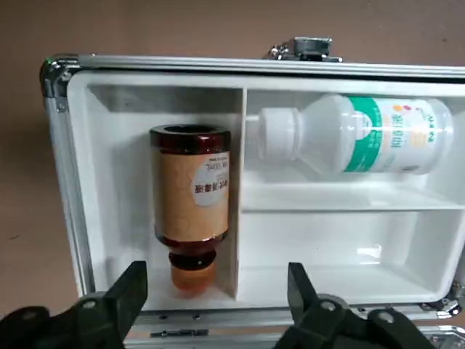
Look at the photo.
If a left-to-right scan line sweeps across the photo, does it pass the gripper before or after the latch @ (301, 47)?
before
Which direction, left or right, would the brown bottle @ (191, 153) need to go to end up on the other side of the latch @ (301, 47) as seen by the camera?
right
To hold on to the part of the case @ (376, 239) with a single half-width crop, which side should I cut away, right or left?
left
